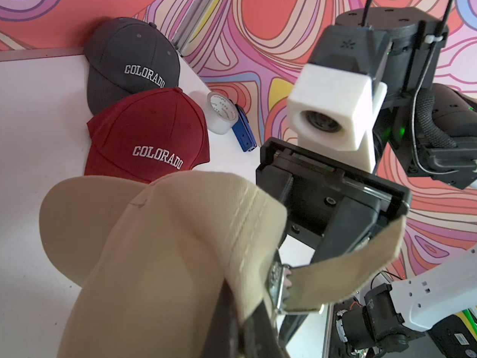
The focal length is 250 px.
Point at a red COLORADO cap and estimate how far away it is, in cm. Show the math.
Pixel: (148, 133)
Edges: (89, 152), (205, 121)
Size in the image = sqrt((205 - 89)^2 + (152 - 121)^2) = 120 px
Physical size: about 18.9 cm
Depth = focal length * physical size / size in the image = 250 * 18.9 / 120 = 39.4 cm
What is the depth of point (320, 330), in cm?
49.2
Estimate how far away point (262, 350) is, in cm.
6.1
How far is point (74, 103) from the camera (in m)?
0.434
